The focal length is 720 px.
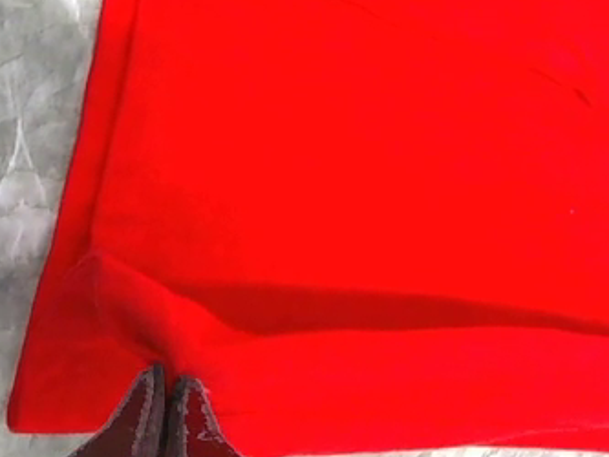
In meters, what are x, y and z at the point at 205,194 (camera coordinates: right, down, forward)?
(-0.030, -0.010, 0.213)

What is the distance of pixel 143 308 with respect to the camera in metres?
0.185

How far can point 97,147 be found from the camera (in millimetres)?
194

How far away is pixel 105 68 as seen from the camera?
0.192 metres

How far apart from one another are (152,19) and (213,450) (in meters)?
0.136

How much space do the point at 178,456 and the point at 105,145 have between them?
0.120 meters

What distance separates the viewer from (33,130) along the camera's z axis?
0.185m

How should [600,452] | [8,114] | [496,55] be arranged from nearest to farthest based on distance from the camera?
[8,114] < [496,55] < [600,452]

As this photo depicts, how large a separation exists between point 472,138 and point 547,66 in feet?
0.133

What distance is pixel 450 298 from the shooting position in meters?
0.284

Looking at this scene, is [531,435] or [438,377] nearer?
[438,377]

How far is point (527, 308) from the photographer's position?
310 mm

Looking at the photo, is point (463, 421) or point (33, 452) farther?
point (463, 421)

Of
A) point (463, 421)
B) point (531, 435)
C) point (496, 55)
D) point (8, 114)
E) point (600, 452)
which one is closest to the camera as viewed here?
point (8, 114)

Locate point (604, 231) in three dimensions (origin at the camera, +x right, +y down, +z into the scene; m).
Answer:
(0.129, 0.002, 0.332)

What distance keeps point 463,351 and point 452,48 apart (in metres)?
0.111

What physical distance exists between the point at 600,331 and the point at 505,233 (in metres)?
0.087

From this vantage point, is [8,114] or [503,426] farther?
[503,426]

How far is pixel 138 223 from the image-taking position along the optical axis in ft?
0.659

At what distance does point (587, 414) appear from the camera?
33.0cm

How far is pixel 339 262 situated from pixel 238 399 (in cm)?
5.8

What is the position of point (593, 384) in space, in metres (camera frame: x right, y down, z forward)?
(0.126, 0.070, 0.329)

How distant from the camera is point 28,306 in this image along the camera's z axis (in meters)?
0.192
